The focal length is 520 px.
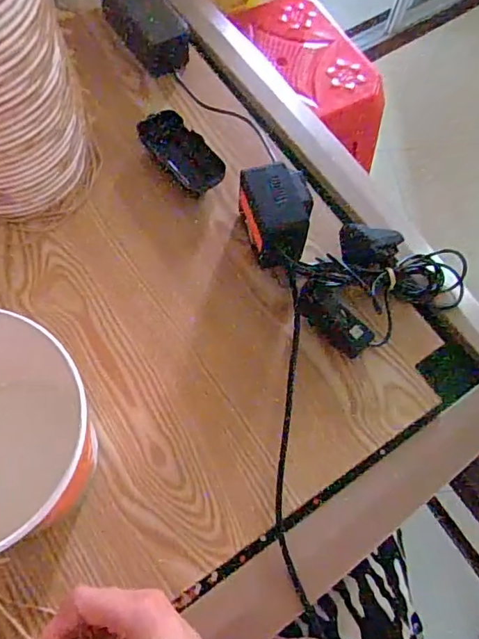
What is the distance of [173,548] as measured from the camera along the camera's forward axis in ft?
1.401

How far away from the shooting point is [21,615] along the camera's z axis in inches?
15.68

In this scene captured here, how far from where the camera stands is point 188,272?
20.83 inches

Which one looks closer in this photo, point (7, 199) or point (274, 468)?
point (274, 468)

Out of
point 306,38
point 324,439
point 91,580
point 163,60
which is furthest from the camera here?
point 306,38

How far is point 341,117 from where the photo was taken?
87.8 cm

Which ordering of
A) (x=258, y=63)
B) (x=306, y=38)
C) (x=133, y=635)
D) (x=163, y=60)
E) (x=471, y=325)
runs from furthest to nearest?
(x=306, y=38) → (x=258, y=63) → (x=163, y=60) → (x=471, y=325) → (x=133, y=635)

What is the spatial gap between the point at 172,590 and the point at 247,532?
76mm

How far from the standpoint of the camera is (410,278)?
1.693 ft

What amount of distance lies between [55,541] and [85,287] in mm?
234

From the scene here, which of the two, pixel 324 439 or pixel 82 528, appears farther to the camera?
pixel 324 439

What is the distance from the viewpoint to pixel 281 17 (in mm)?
951

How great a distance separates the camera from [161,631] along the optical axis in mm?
309

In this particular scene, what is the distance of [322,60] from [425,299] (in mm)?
600

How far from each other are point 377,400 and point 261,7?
31.66 inches

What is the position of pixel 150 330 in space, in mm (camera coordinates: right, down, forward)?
(-86, 11, 500)

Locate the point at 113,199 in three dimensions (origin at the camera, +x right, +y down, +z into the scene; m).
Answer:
(-0.135, -0.128, 0.556)

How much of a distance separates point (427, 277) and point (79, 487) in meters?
0.384

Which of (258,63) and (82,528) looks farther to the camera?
(258,63)

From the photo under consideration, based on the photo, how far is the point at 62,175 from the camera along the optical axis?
528 mm

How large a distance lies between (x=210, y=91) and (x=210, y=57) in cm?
6.1

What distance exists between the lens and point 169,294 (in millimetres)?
518

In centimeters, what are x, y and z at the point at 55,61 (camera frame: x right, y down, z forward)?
(-15.8, -22.2, 44.7)
